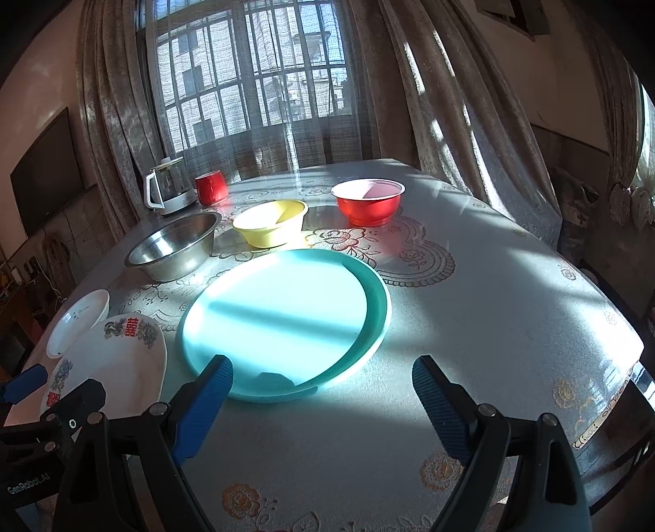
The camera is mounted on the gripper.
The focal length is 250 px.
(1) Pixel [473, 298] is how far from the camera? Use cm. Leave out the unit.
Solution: 22.4
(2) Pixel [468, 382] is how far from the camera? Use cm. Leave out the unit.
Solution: 15.5
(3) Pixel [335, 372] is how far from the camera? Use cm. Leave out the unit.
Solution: 17.7
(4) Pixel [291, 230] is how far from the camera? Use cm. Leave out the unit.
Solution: 35.1
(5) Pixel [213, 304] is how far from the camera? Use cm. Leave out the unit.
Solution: 26.5
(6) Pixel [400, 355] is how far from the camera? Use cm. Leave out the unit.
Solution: 18.7
